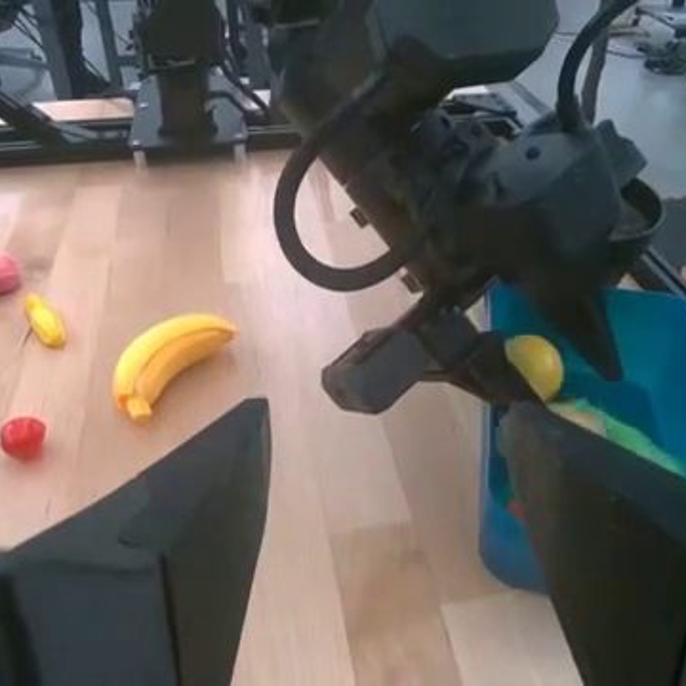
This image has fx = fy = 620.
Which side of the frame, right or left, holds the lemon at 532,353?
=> Right.
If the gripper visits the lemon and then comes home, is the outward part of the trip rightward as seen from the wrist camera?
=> Yes.
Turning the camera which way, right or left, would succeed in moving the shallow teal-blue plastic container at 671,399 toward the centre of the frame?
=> Right.
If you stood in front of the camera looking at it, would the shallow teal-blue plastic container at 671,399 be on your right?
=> No.
